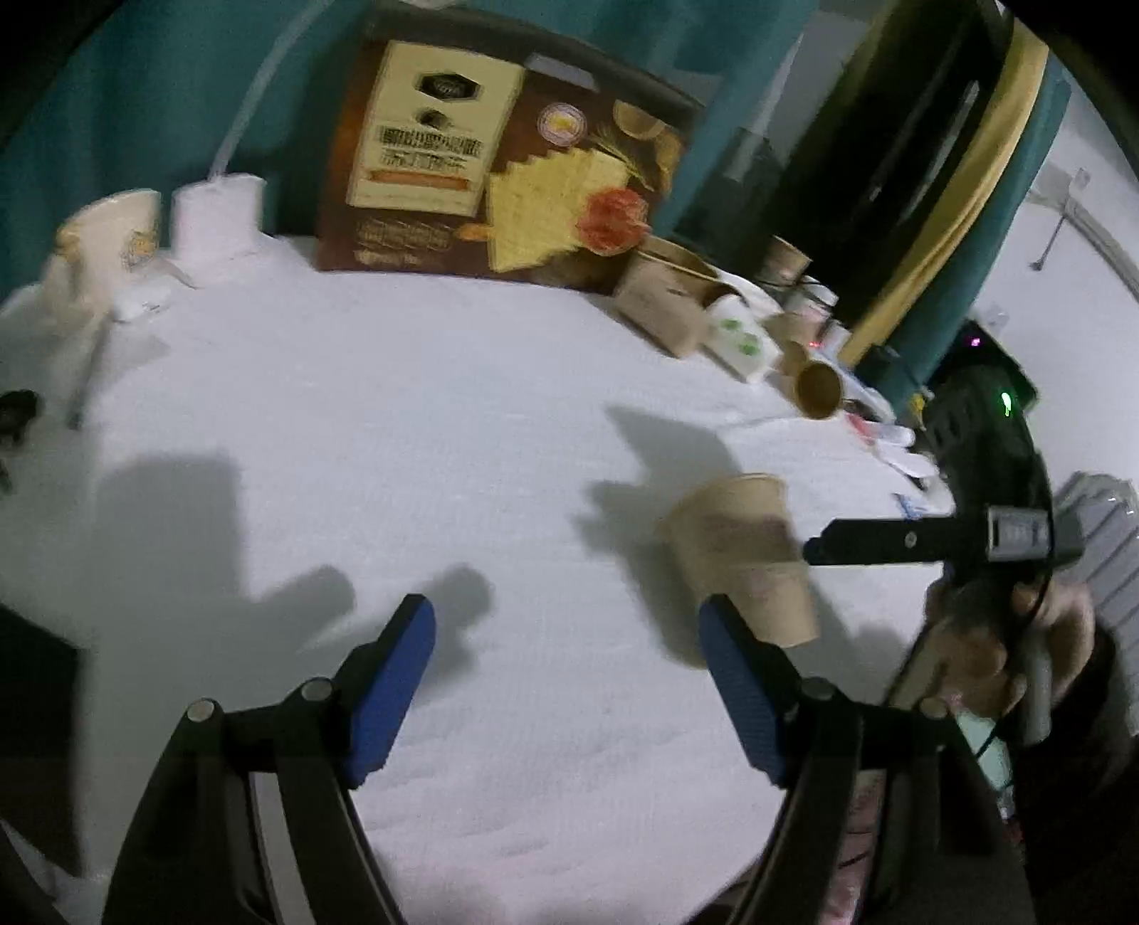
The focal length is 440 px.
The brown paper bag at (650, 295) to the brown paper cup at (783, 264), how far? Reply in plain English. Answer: Straight line: 15.8 inches.
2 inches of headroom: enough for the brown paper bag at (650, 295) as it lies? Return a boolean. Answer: false
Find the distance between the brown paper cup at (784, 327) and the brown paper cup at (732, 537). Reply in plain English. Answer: Roughly 18.5 inches.
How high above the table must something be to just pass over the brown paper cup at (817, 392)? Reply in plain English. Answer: It reaches 2.4 inches.
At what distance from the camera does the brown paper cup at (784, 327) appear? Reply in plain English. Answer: It's roughly 20.6 inches from the lens.
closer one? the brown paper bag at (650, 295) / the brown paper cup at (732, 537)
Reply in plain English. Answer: The nearer one is the brown paper cup.
